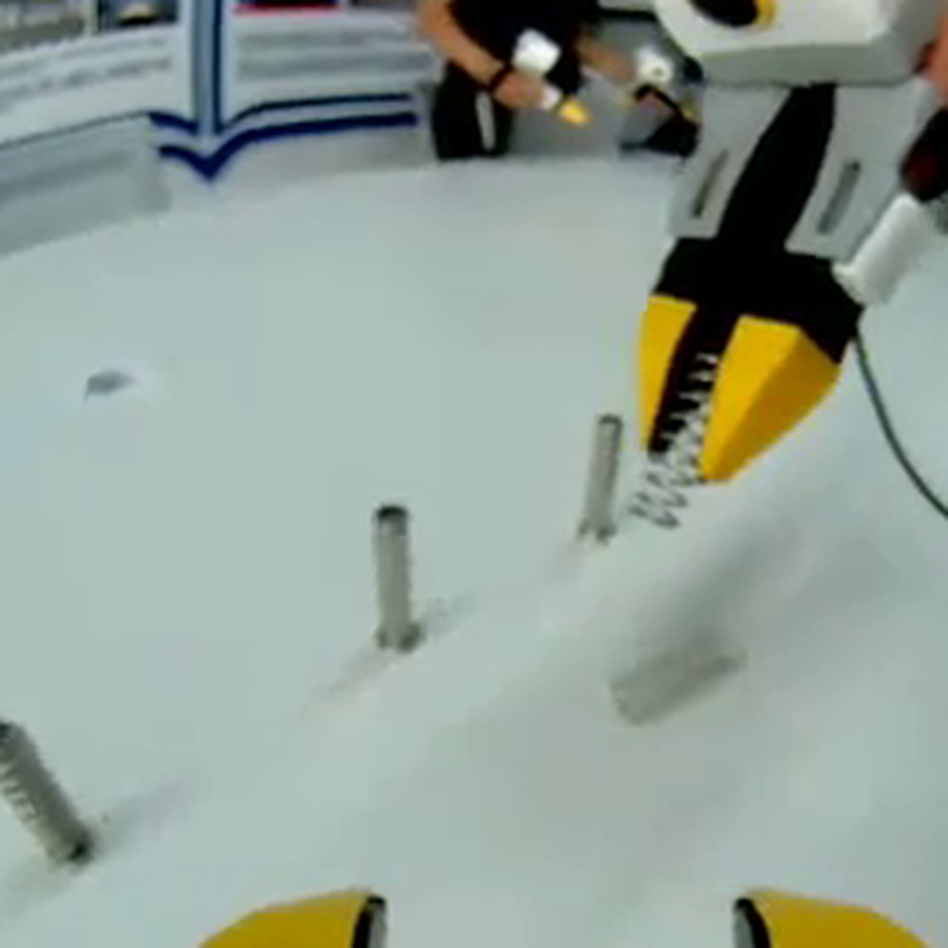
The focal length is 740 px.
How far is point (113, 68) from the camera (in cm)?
145.9
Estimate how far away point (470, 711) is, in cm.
25.0
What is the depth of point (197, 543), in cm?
30.8
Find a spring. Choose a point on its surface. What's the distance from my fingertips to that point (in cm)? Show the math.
Where the fingertips would meet: pixel (569, 900), depth ~ 11.6 cm
Spring: pixel (669, 474), depth ~ 20.9 cm
Ahead = object depth - fingertip depth = 20.9 - 11.6 = 9.3 cm
Right of the fingertips ~ 3.1 cm
Down from the fingertips ~ -8.1 cm
Total distance = sqrt(ahead**2 + right**2 + down**2) = sqrt(9.3**2 + 3.1**2 + (-8.1)**2) = 12.7 cm
